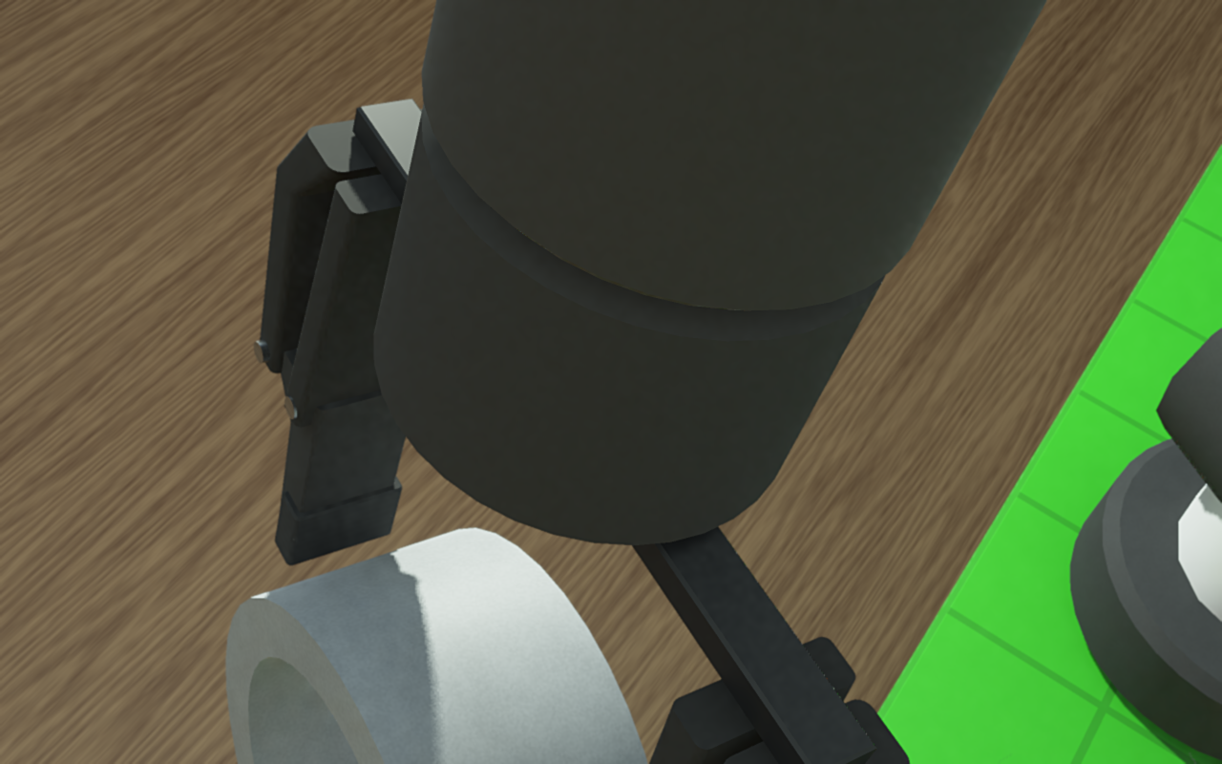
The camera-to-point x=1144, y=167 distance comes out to 173.8 cm.
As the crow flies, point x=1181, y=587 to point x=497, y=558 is 25.5 cm.
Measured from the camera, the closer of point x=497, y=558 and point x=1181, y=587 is point x=497, y=558.
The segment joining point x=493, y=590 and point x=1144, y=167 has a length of 160.7 cm.
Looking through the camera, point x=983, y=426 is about 147.2 cm away.
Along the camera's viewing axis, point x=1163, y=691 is 45.6 cm out.
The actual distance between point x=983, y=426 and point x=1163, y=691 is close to 103.7 cm.
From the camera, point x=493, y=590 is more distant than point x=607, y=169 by 13.8 cm.
